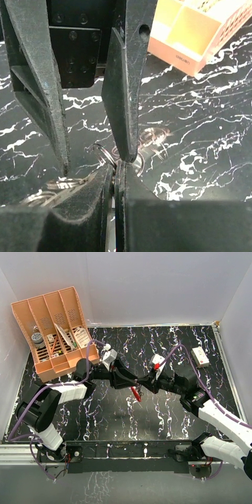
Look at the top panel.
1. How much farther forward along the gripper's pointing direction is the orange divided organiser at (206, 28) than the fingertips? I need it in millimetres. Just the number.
354
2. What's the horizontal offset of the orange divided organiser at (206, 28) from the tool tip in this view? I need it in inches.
6 right
